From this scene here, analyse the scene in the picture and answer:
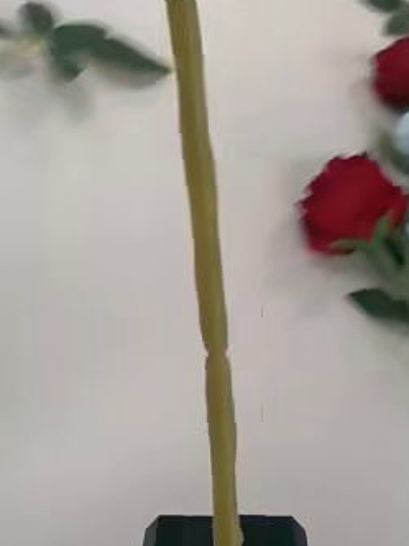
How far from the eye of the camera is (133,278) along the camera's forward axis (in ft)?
1.389

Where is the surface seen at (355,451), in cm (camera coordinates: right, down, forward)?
(9.8, 11.5, 42.6)

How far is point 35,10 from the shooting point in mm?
495

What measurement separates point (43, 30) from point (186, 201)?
17.5 centimetres

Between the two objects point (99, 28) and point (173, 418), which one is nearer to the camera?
point (173, 418)

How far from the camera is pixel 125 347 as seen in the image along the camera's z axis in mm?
399

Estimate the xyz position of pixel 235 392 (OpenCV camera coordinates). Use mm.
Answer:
(20, 74, 414)

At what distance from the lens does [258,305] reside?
0.452 metres

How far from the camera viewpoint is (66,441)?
361 mm

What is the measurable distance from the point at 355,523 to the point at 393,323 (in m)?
0.154

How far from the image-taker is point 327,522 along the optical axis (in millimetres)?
397

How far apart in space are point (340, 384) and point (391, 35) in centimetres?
43.9

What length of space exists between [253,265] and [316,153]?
0.468 ft

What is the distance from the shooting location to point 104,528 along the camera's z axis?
0.347 meters

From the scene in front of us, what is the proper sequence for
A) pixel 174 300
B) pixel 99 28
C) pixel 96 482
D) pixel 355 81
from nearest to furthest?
pixel 96 482, pixel 174 300, pixel 99 28, pixel 355 81

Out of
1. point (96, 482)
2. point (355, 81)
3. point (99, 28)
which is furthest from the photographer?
point (355, 81)

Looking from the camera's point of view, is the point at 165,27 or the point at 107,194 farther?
the point at 165,27

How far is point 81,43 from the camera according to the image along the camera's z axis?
1.626 feet

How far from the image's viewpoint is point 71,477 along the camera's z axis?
35.3 cm

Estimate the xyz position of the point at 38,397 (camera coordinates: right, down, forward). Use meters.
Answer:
(-0.091, 0.067, 0.366)

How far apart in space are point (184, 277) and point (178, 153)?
0.350ft

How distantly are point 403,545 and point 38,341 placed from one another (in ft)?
0.837

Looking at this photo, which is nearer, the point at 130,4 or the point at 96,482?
the point at 96,482
